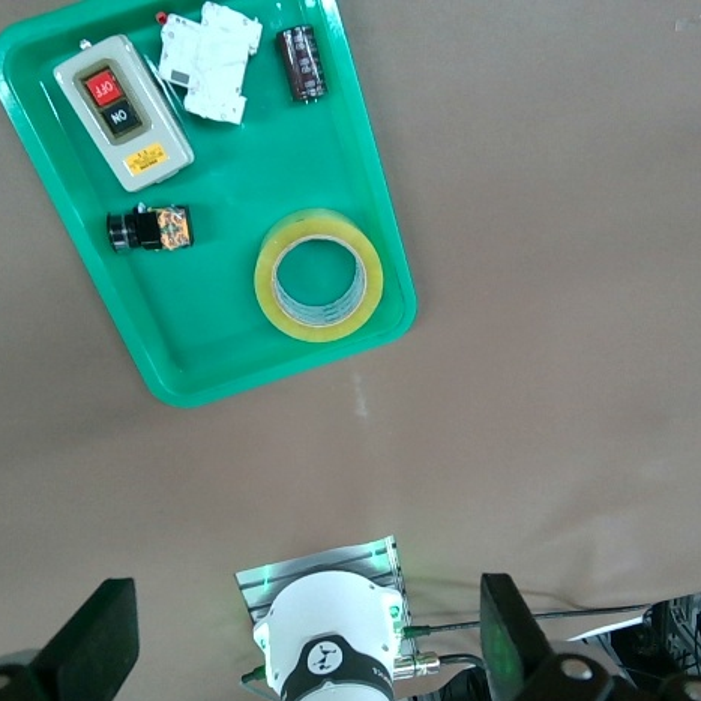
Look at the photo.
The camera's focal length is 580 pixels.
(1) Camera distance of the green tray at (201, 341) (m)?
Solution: 0.554 meters
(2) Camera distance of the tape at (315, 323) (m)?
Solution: 0.522 meters
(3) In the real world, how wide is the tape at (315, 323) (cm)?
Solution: 10.9 centimeters
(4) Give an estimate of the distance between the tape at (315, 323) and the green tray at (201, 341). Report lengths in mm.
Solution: 116 millimeters
